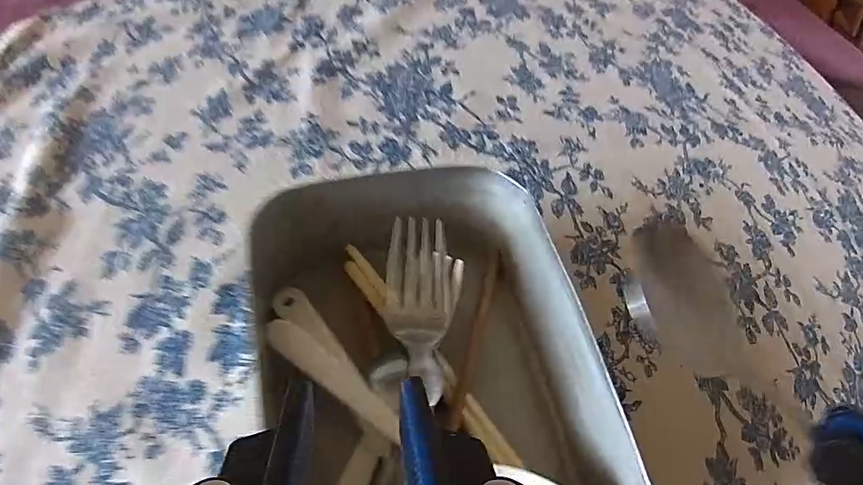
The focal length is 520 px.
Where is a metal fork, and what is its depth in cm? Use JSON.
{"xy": [422, 273], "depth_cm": 23.6}
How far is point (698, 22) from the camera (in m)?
0.468
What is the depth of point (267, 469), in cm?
9.0
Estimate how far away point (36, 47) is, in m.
0.445
